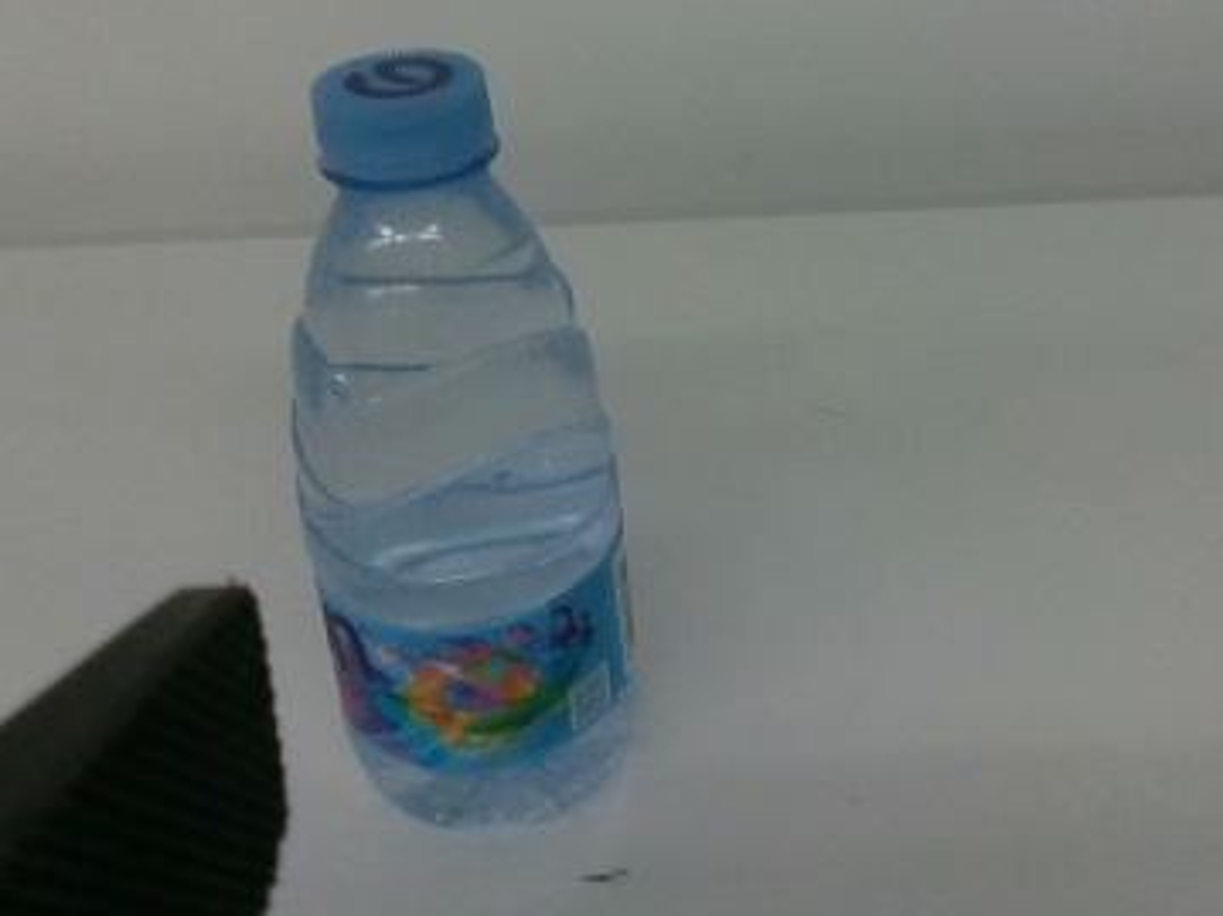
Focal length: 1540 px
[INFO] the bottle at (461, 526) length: 16.0 centimeters
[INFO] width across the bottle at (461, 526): 6.2 centimeters
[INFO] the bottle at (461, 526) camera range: 29.2 centimeters
